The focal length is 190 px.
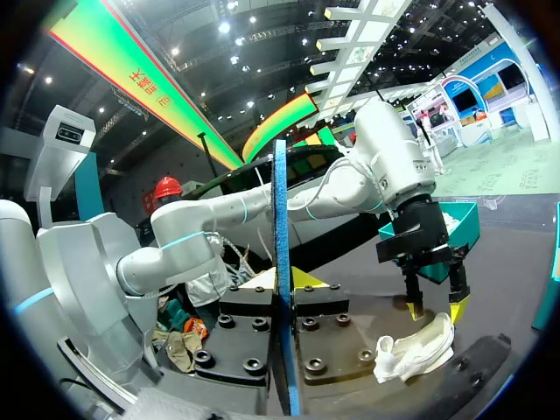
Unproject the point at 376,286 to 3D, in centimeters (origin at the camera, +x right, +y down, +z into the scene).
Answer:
(34.7, 32.0, 58.2)

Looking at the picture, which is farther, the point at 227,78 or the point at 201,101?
the point at 201,101

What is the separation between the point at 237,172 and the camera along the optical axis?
280.9 cm

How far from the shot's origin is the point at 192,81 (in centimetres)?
436.5

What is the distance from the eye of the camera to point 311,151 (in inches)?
110.47

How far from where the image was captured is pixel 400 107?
22.366ft

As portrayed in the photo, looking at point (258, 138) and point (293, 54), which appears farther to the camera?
point (258, 138)

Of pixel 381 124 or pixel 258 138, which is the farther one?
pixel 258 138

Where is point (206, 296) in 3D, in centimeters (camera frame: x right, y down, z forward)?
(-52.7, 63.9, 105.5)

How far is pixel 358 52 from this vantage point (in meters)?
4.793

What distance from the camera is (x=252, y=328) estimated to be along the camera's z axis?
0.065m

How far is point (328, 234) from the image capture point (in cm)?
274.5

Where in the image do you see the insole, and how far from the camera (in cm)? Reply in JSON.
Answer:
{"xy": [282, 262], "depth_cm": 9.4}

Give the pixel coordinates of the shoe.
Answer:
(411, 346)

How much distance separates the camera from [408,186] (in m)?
0.208

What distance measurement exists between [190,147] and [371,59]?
7.895m

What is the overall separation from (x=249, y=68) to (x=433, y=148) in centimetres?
648.5

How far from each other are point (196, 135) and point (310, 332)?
723.9cm

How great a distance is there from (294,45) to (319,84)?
218.6 centimetres
